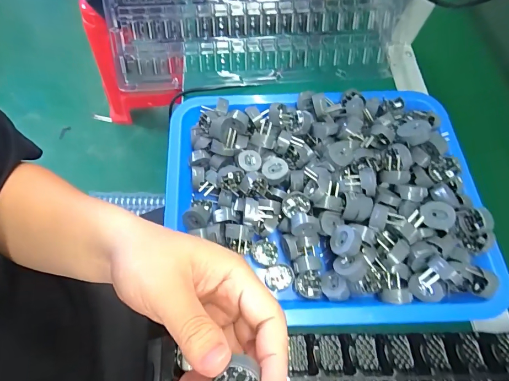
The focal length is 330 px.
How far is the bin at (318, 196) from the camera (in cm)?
35.1
